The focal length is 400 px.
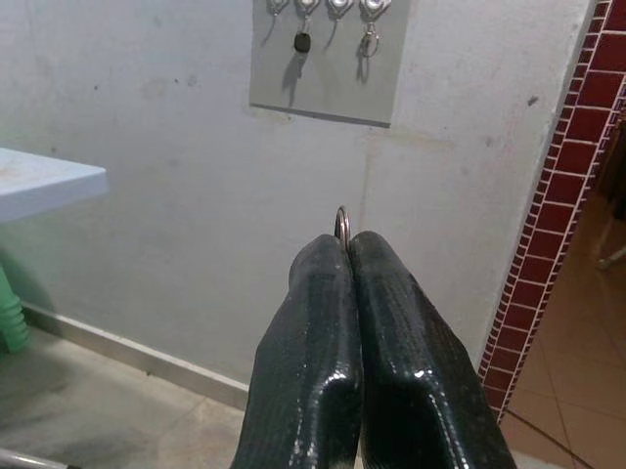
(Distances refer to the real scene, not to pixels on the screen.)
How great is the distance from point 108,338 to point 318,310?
1.273 m

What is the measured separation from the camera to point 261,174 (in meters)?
0.822

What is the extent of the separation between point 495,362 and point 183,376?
2.592ft

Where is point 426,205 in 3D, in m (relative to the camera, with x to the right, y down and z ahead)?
(0.208, -0.051, 0.727)

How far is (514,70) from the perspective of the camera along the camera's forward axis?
2.013ft

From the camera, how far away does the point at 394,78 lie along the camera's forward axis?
66.9 cm

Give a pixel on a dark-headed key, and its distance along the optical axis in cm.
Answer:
(302, 44), 69.1 cm

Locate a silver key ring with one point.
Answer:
(369, 42)

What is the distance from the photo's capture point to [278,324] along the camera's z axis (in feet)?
0.220

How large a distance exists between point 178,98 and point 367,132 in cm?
41.5

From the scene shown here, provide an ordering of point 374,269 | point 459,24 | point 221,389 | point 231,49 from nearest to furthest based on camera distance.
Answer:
point 374,269 < point 459,24 < point 231,49 < point 221,389

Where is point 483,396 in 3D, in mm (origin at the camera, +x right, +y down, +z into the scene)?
(26, 24, 60)

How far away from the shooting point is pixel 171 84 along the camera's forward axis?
0.831 metres

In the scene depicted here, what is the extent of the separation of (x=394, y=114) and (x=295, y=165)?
0.214 meters

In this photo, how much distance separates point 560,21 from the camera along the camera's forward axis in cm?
57.6

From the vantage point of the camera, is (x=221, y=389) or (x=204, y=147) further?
(x=221, y=389)

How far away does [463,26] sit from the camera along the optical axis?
616mm

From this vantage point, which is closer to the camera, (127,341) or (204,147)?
(204,147)

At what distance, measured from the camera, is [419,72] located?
2.150ft
